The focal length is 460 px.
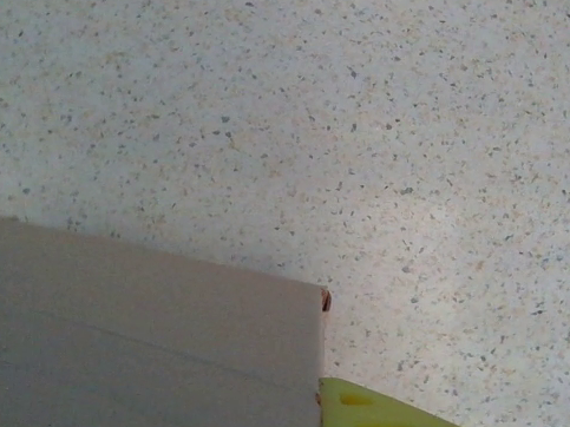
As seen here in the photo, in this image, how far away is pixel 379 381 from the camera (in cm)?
24.4

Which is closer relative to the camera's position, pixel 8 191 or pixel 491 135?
pixel 8 191

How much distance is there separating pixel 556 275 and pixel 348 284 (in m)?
0.123

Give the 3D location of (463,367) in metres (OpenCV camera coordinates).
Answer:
(0.099, 0.085, 0.248)

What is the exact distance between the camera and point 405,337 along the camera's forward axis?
9.76 inches

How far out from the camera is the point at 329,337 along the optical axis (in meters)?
0.244

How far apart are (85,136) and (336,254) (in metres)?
0.149

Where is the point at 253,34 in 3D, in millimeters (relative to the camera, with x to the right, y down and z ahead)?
(-18, -102, 267)

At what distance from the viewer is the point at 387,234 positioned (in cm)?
25.6

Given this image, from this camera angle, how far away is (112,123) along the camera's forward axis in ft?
0.834

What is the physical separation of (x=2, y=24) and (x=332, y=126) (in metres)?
0.186

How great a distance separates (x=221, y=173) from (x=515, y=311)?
18.2 centimetres

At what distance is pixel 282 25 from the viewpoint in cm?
26.9

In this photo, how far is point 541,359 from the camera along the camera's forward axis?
251 mm

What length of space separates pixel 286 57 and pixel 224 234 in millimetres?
107

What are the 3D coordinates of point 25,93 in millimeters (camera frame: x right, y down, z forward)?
(-138, -64, 253)

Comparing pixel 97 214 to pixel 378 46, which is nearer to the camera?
pixel 97 214

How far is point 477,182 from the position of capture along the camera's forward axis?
263 millimetres

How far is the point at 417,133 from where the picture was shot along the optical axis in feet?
0.870
